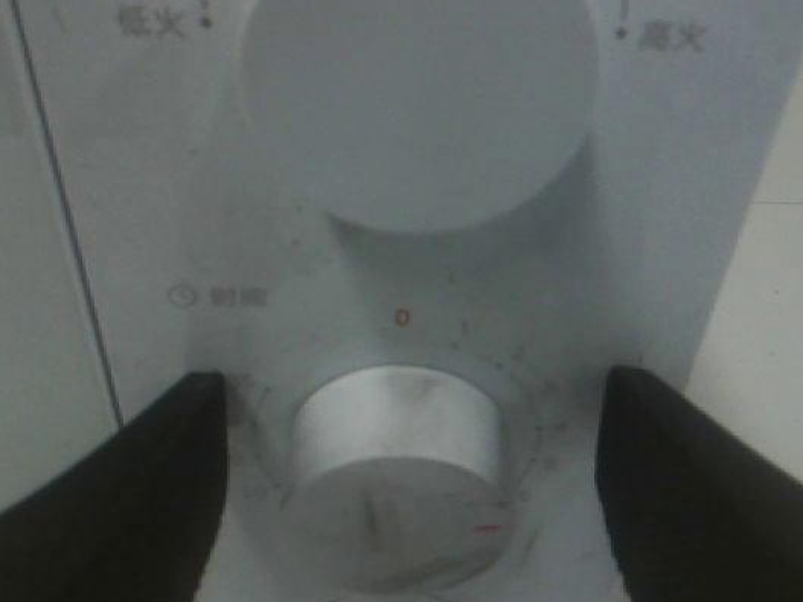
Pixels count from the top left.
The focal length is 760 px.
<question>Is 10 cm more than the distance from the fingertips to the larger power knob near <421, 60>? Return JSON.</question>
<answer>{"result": true}</answer>
